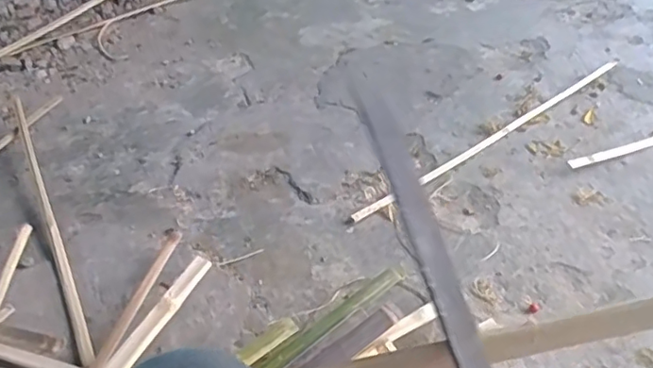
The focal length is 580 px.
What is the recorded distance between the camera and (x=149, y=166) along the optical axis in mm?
1328

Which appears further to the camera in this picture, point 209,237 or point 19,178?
point 19,178

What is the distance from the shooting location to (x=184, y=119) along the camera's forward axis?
1492 millimetres

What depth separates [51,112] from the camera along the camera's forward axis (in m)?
1.489

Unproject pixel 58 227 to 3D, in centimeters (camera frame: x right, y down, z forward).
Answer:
(-52.2, 8.5, 112.0)

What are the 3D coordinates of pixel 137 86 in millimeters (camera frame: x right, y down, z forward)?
(-542, -280, 1649)

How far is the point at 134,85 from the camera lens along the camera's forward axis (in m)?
1.651

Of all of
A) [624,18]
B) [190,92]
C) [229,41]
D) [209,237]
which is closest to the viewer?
[209,237]

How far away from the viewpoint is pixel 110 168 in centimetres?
130.7

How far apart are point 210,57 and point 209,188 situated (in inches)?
29.32

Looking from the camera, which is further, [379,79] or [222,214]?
[379,79]

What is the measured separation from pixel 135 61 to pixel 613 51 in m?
1.621

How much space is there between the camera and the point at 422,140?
1.441m

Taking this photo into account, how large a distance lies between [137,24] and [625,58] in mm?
1683

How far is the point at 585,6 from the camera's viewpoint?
247.4 cm

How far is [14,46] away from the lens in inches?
68.28

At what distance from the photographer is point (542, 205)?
125.9cm

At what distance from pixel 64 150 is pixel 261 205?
20.82 inches

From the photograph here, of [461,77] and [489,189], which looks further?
[461,77]

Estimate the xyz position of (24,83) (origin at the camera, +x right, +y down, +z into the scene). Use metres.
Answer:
(-0.854, -0.284, 1.626)

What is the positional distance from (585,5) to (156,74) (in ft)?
6.063

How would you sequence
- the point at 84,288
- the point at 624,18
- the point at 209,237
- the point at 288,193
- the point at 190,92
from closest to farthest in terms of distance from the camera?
the point at 84,288, the point at 209,237, the point at 288,193, the point at 190,92, the point at 624,18

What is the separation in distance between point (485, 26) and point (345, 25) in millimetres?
535
